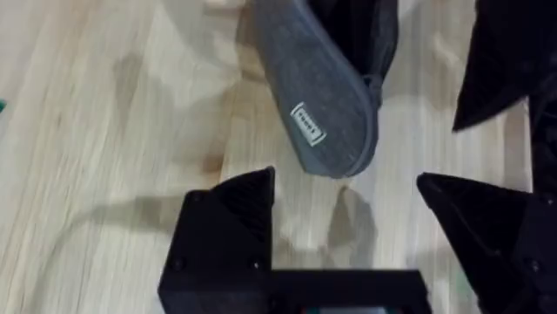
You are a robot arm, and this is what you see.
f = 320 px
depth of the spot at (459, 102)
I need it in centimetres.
19.3 centimetres

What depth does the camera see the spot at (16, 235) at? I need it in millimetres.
257 millimetres

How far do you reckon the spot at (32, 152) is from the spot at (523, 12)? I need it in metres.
0.348 metres

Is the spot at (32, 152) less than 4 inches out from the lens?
no

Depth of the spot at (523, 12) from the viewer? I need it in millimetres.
138 millimetres

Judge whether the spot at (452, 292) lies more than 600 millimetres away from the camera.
no

